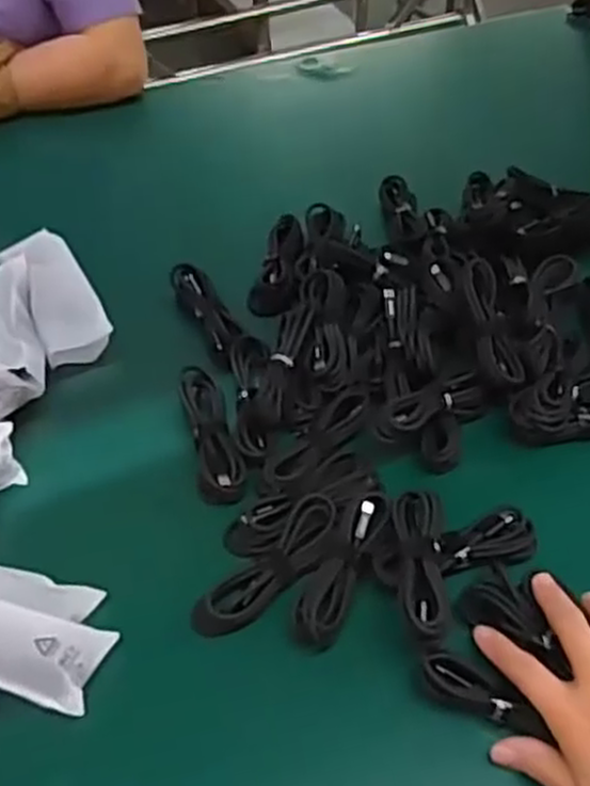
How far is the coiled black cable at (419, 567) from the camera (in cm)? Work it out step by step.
Opposite edges: (413, 491), (426, 643)
Physical span ≈ 9.6 cm
Span in pixels = √((426 − 413)² + (643 − 491)²) = 153 px
Focal length ≈ 800 px
Distance = focal length × physical span / span in pixels = 800 × 9.6 / 153 = 50.2 cm
